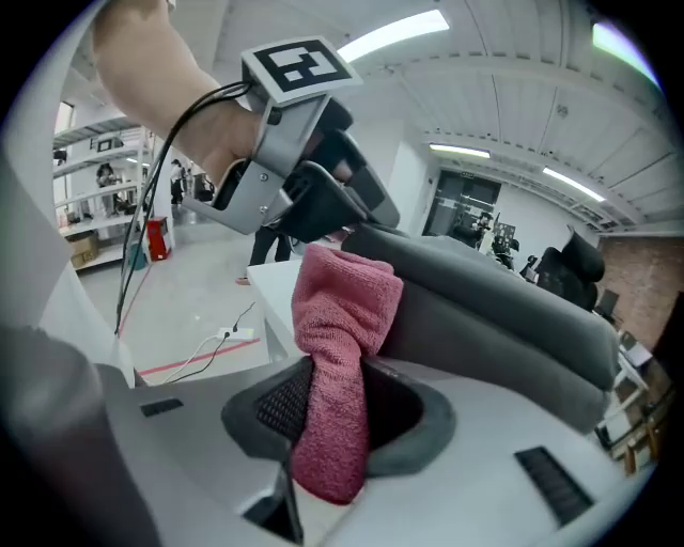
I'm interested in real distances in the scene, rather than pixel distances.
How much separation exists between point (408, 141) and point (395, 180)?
35.78 inches

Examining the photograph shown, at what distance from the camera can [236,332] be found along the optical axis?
0.95 m

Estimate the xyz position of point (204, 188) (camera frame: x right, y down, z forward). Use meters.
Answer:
(-4.644, -3.079, 4.153)

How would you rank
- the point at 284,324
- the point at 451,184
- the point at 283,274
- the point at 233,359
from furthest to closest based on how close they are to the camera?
the point at 451,184
the point at 233,359
the point at 283,274
the point at 284,324

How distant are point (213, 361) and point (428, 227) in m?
5.92

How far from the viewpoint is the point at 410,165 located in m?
3.02

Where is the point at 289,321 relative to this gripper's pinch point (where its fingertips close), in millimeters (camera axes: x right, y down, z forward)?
(-55, 0, 83)

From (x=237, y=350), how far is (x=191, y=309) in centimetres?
61.9

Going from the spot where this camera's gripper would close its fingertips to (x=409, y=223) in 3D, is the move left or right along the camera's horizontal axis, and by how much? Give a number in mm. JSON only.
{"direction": "right", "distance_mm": 1947}

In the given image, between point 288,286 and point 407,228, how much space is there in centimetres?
463.6

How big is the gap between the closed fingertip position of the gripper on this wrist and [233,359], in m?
1.03

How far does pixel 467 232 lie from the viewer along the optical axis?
218.9cm

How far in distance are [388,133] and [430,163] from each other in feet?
5.45

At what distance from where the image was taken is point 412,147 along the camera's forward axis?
2757 millimetres

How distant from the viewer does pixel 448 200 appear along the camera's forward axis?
415.5cm

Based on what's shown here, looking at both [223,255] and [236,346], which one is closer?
[236,346]

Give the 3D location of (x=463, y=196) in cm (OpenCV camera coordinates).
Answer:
(363.7, -242.8, 379.0)

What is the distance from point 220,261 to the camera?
5.783ft

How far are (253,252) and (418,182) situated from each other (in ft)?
13.55

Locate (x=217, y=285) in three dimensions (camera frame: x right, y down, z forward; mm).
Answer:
(-1196, 75, 1359)

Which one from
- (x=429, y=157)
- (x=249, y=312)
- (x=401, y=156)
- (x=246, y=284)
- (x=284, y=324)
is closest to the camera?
(x=284, y=324)

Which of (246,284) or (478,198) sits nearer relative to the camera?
(246,284)

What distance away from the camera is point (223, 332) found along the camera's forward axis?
0.92 metres

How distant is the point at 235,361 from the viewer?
793mm

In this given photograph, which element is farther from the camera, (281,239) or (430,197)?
(430,197)

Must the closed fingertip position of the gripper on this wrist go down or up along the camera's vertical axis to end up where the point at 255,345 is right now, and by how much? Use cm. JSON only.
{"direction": "down", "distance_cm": 38.4}

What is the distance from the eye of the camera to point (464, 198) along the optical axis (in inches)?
148.88
